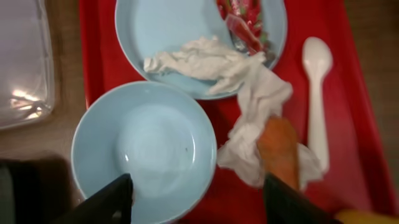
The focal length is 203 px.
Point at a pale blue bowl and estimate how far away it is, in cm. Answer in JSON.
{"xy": [143, 149], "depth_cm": 21.2}
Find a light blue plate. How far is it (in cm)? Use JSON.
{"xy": [162, 31], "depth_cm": 23.2}
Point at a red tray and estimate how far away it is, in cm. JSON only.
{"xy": [349, 124], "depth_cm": 23.0}
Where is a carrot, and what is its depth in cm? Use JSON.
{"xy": [277, 149], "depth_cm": 18.5}
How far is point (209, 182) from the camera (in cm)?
16.7
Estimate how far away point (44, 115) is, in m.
0.21
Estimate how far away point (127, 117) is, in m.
0.20
